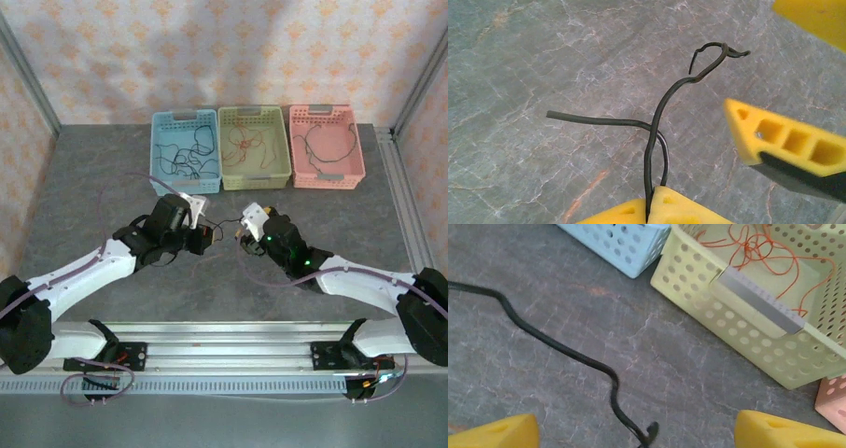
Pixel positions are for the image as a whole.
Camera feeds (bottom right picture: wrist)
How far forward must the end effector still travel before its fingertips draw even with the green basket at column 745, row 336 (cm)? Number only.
17.4
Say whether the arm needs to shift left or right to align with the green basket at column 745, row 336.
right
